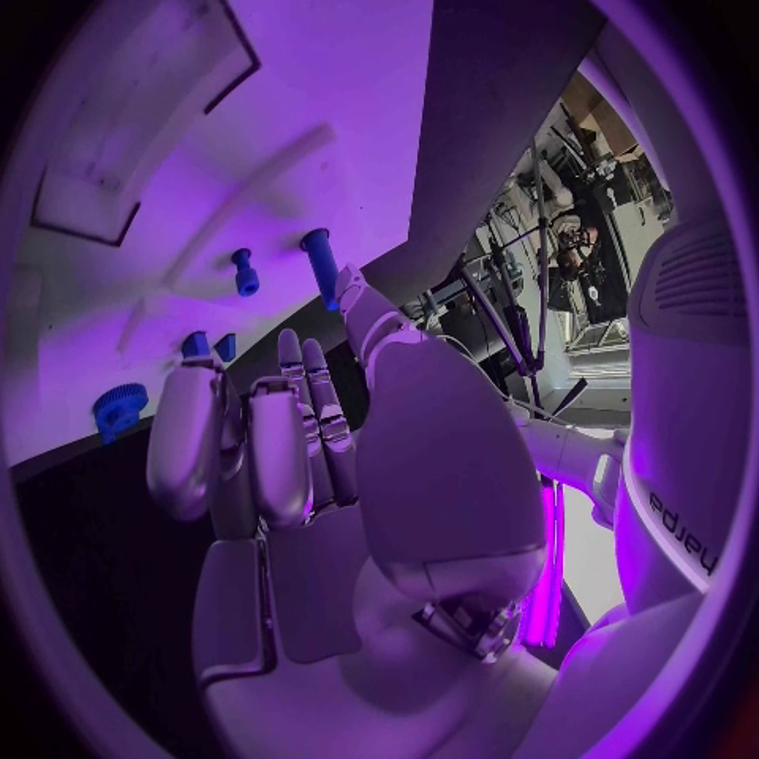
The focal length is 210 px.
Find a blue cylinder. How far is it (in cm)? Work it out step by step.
Pixel: (315, 244)
Endpoints: (312, 231), (332, 310)
Size in pixels = sqrt((332 - 312)^2 + (310 - 231)^2) = 81 px
Physical size: about 4.7 cm
Distance = focal length * physical size / size in pixels = 210 * 4.7 / 81 = 12.2 cm
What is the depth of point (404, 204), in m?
0.161
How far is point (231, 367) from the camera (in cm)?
28.3
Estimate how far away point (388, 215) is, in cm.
16.5
